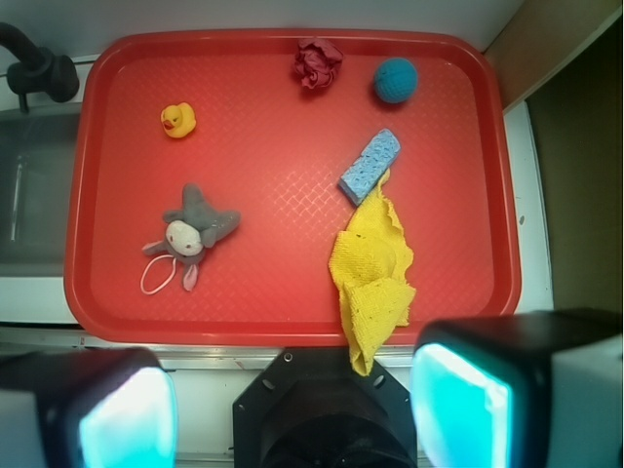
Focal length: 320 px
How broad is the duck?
About 1.2 in
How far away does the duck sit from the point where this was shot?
About 11.4 in
